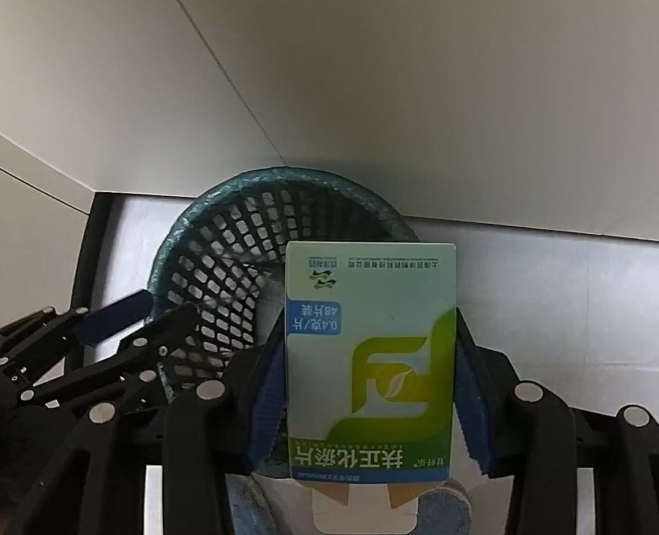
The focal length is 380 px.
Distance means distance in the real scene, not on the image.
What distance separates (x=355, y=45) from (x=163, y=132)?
22.9 cm

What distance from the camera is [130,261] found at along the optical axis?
666mm

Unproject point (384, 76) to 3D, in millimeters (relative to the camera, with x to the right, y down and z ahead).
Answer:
(31, -113, 201)

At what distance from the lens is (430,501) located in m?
0.466

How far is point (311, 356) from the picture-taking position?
10.3cm

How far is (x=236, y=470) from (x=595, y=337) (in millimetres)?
590

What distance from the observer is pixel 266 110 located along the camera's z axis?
0.865ft

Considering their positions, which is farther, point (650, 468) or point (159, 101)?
point (159, 101)

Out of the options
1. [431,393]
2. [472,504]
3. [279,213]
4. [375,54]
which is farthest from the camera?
[472,504]

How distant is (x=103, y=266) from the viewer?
680mm

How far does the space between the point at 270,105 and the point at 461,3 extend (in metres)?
0.159

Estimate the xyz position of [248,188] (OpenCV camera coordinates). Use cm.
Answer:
(-7.9, -7.4, 34.9)

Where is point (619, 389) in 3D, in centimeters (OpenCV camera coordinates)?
(45.0, 21.1, 44.8)

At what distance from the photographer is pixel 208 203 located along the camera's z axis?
35.1cm

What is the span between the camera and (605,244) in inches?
19.07

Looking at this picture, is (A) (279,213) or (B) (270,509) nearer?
(A) (279,213)

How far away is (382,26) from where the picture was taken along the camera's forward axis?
160 millimetres

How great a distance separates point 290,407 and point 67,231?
62.2cm

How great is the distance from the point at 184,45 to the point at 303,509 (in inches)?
24.89

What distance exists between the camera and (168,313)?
0.637ft

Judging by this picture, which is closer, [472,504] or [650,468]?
[650,468]

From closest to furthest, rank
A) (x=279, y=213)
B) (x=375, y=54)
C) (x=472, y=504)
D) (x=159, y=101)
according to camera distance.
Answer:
1. (x=375, y=54)
2. (x=159, y=101)
3. (x=279, y=213)
4. (x=472, y=504)

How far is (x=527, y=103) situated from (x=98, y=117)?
37.8 centimetres
